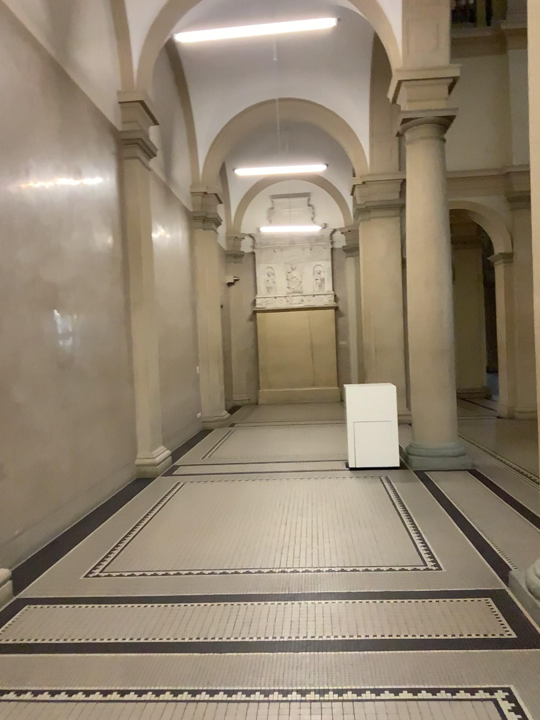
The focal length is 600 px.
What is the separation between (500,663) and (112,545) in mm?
2911

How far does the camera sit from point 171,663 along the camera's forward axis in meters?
2.87

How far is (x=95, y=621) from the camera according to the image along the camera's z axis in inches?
133

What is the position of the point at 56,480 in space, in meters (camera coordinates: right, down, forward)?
(-1.75, 1.00, 4.89)

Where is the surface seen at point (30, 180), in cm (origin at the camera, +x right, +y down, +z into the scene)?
(-191, -142, 478)

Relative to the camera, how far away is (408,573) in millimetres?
3814

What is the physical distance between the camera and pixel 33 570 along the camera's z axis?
413 centimetres

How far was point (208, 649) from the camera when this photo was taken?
9.81 feet

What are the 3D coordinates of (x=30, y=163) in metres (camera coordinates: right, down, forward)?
(-1.91, -1.55, 4.78)

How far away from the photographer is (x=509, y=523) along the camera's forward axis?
15.2ft

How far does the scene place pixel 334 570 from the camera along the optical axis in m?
3.93

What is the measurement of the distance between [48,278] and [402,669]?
3.89m

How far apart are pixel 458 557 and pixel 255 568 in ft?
4.48

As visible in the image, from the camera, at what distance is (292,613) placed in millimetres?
3346

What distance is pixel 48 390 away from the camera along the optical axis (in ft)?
16.1
